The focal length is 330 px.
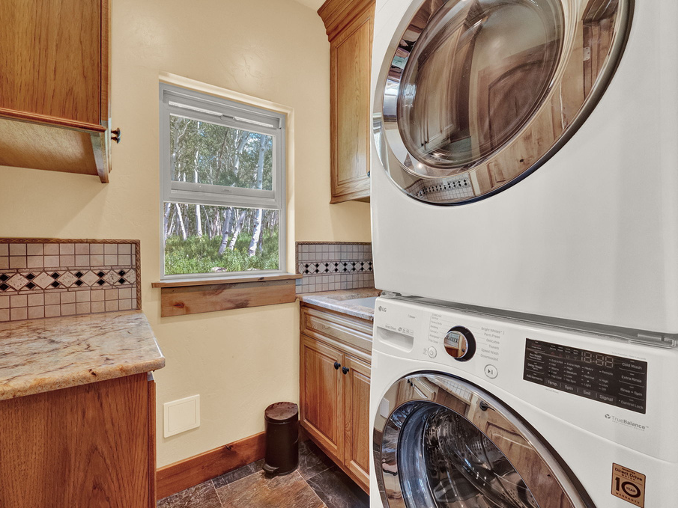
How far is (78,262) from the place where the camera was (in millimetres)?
1367

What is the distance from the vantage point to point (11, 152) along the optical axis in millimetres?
1054

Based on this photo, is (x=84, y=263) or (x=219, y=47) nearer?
(x=84, y=263)

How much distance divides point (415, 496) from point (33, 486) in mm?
902

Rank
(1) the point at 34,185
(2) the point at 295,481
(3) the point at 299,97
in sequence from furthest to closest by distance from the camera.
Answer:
(3) the point at 299,97
(2) the point at 295,481
(1) the point at 34,185

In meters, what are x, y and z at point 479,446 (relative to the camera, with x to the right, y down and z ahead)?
(0.32, 0.45, 0.78)

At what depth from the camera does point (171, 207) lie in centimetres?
173

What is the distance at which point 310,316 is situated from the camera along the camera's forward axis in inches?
73.8

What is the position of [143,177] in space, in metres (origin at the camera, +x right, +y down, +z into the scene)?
(-0.93, -0.36, 1.53)

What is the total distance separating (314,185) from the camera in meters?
2.06

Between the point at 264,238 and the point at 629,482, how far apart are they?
1819 mm

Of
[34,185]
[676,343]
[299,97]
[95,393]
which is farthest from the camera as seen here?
[299,97]

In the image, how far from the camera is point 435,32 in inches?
31.5

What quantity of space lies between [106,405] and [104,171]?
0.86 meters

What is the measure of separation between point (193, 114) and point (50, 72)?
1.04 metres

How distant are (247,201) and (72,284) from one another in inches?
36.6

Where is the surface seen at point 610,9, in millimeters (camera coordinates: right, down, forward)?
(399, -362, 504)

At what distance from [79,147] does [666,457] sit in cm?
150

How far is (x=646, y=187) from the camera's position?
0.48 meters

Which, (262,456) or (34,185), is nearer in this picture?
(34,185)

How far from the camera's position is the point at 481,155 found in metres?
0.69

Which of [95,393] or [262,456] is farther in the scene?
[262,456]

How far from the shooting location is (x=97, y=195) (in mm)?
1420
